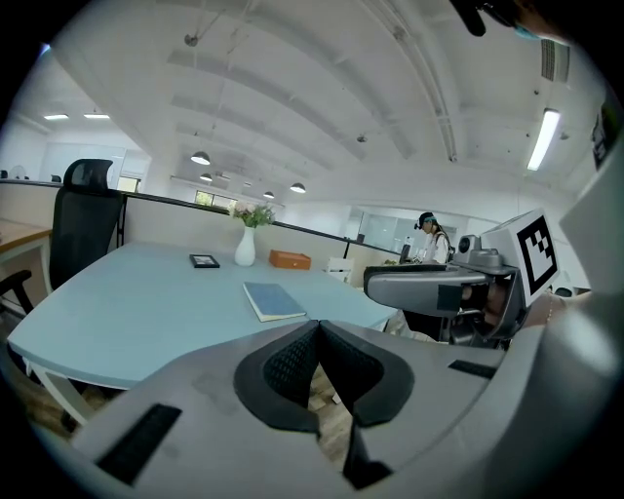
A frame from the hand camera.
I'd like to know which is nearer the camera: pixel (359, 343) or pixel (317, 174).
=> pixel (359, 343)
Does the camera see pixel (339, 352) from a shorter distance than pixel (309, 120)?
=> Yes.
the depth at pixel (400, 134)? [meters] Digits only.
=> 2.58
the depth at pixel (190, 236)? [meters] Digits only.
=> 0.69
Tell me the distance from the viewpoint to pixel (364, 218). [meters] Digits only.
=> 5.11
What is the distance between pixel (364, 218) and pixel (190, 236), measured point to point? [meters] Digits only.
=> 5.16
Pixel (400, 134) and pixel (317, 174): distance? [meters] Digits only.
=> 3.42
